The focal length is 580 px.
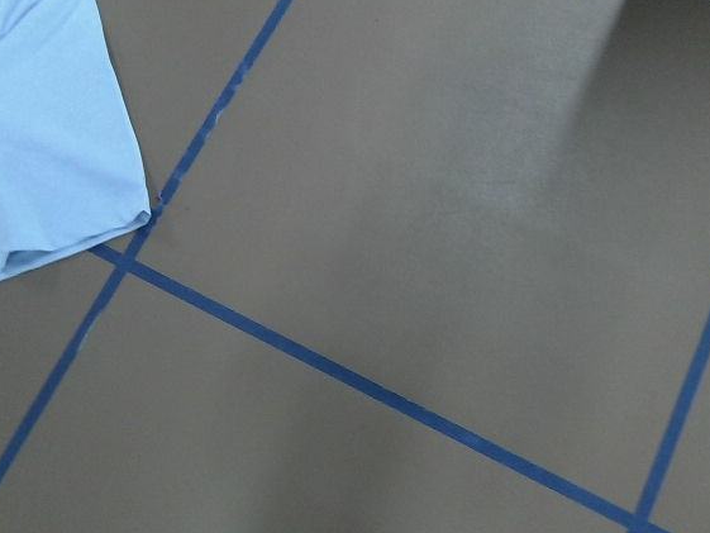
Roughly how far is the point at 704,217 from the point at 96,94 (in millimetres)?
476

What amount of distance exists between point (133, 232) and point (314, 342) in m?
0.160

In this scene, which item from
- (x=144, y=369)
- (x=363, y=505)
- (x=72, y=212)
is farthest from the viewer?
(x=72, y=212)

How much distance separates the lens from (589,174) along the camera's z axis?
43.9cm

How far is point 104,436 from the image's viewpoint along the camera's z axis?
0.408 m

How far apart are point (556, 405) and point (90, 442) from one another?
1.061 feet

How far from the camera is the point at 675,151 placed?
44.1cm

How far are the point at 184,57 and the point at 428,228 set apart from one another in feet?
0.788

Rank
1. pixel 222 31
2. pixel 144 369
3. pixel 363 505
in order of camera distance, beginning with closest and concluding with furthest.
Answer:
pixel 363 505 → pixel 144 369 → pixel 222 31

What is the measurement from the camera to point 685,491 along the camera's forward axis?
0.388 m

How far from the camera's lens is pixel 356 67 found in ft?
1.527

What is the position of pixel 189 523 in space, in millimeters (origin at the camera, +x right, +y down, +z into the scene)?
(-111, 172, 394)

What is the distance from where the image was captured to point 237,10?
0.481 metres

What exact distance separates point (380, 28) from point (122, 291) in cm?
28.7

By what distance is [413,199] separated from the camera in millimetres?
439

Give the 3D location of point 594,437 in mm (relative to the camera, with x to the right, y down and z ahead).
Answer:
(164, 117, 397)

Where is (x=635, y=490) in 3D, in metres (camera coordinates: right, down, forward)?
(0.189, 0.151, 0.389)

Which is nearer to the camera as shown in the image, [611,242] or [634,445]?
[634,445]

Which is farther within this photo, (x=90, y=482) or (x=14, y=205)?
(x=14, y=205)

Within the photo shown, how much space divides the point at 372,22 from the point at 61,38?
25.3cm

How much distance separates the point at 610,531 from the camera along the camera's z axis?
384mm

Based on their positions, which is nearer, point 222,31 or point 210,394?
point 210,394

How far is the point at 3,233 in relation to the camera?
1.451 feet
